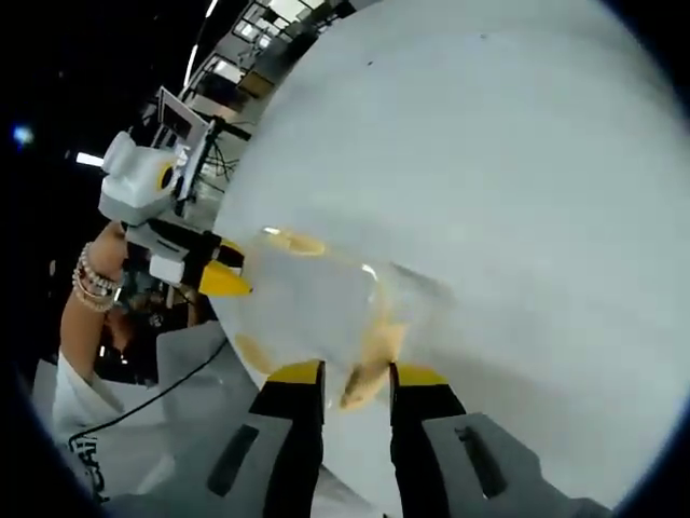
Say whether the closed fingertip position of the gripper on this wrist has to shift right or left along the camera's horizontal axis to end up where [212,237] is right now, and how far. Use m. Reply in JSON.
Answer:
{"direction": "left", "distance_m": 0.168}

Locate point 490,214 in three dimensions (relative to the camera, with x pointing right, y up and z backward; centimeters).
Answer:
(10.7, 3.8, -15.2)

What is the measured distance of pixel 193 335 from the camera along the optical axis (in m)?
0.410

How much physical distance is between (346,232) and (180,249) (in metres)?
0.173

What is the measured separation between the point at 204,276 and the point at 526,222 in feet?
0.856

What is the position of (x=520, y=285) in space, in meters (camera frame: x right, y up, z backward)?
(0.117, -0.016, -0.128)

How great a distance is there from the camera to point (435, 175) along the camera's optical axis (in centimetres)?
18.9

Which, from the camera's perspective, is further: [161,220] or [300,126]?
[300,126]

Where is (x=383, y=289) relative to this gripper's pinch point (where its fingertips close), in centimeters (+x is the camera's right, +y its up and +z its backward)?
(1.6, 3.1, -7.4)

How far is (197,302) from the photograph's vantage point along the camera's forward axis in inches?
36.12

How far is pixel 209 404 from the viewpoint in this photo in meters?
0.282

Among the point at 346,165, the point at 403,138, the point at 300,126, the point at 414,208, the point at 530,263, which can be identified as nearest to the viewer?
the point at 530,263

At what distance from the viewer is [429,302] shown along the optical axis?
0.171 metres

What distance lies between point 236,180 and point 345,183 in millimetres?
500

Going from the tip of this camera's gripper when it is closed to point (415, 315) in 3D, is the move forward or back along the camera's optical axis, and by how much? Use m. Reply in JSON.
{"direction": "forward", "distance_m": 0.049}

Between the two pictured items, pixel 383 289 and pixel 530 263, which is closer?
pixel 530 263

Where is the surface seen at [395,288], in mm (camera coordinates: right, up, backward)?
(37, -22, -194)

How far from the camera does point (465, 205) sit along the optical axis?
16.6cm

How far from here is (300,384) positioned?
0.083m

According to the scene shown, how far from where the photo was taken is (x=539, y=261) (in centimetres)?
12.1

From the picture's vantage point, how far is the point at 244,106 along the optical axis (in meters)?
4.102

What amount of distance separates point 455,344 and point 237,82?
6.112 metres

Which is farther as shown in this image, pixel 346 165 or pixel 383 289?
pixel 346 165

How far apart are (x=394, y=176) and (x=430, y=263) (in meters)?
0.101

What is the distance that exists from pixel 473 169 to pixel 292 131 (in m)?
0.393

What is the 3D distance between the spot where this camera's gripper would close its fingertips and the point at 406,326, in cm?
6.2

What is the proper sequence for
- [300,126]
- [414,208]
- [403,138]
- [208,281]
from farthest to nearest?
[300,126]
[403,138]
[414,208]
[208,281]
